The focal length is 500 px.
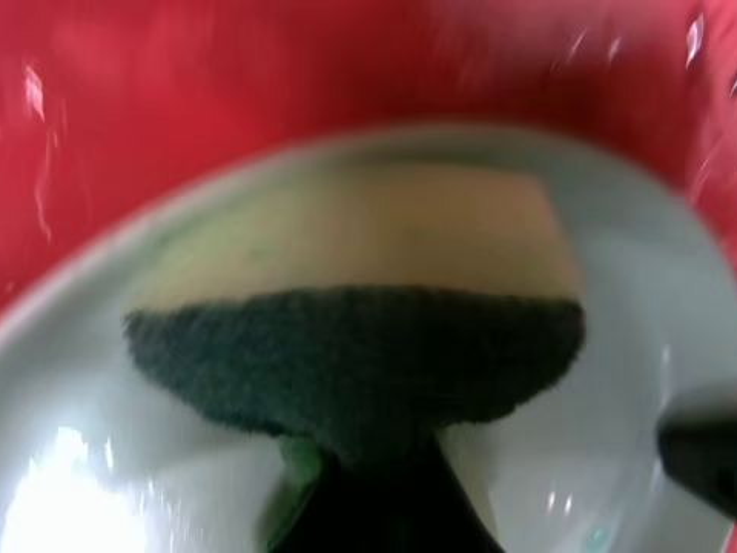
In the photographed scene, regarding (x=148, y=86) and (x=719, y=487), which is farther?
(x=719, y=487)

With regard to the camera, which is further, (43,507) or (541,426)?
(541,426)

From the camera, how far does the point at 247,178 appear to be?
0.278ft

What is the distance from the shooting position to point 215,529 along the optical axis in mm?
105

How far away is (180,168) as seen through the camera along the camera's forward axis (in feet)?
0.27

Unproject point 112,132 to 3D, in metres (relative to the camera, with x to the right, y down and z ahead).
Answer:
(-0.038, -0.022, 0.076)

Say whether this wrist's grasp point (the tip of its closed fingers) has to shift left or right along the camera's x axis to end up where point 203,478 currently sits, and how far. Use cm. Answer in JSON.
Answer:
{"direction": "left", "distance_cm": 3.6}

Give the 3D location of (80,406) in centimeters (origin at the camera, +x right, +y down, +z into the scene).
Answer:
(-5.0, 2.2, 8.8)

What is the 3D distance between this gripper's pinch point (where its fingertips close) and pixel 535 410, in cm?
4.5

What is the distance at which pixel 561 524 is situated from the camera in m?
0.14

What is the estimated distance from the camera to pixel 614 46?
0.334 feet

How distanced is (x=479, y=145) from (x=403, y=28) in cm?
2.6

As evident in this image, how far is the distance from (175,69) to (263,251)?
0.101ft

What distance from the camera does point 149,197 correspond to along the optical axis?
8.0 centimetres

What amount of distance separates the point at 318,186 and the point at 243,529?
0.07 meters

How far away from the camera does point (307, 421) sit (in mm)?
89

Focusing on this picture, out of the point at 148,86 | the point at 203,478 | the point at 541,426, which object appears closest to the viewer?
the point at 148,86

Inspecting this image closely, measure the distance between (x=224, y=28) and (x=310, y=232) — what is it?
3.4cm

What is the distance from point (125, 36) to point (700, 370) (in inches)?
6.16

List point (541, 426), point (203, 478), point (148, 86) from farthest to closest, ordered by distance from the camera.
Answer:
point (541, 426), point (203, 478), point (148, 86)

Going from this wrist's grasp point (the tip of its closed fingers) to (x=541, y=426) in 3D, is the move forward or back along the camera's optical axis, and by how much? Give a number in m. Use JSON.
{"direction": "forward", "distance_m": 0.027}

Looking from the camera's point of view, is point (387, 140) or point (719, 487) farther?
point (719, 487)

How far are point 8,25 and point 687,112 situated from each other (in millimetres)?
132

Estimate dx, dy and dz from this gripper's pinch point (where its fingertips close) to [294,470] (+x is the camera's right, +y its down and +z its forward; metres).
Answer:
(-0.019, 0.006, 0.008)

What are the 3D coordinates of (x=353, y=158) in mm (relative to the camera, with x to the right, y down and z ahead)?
(-3, -21, 89)

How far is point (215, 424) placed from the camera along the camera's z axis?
9.5cm

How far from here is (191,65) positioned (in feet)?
0.25
